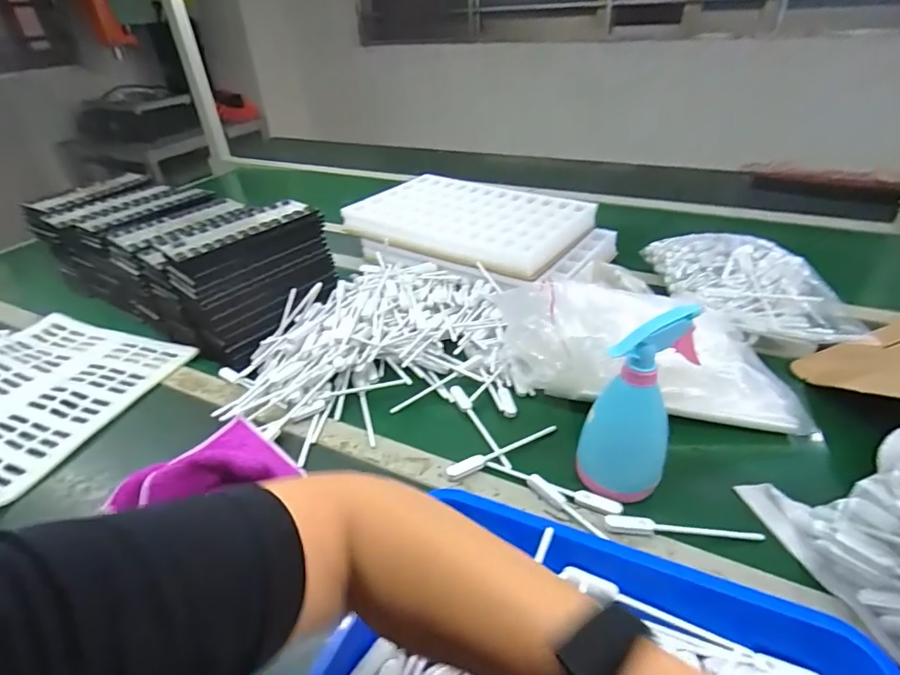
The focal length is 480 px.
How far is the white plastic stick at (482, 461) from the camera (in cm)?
54.4
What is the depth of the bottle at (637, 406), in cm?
46.1
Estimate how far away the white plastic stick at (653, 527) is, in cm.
45.4
